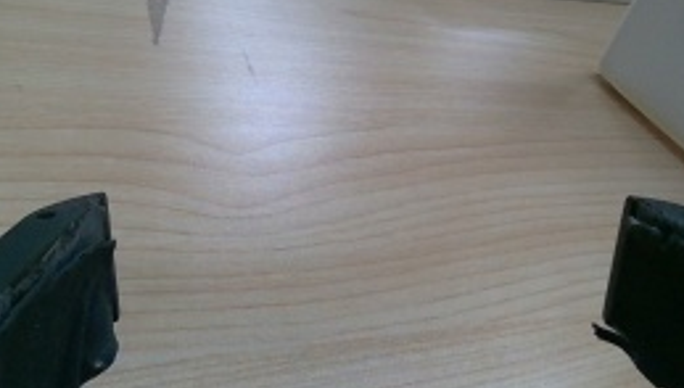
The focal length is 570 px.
nearer the camera, the spot at pixel (418,257) or the spot at pixel (204,275)	The spot at pixel (204,275)
depth of the spot at pixel (283,196)	20 centimetres
the spot at pixel (466,130) depth estimate	27 centimetres
the spot at pixel (347,236) z distance from camera	20 centimetres
lens-to-spot at pixel (402,207) distance	22 centimetres
the spot at pixel (357,109) range from camera	26 centimetres
Euclidean the spot at pixel (283,196)–the spot at pixel (204,275)	5 centimetres
point-to-point distance the spot at pixel (418,257)–the spot at pixel (357,109)	9 centimetres
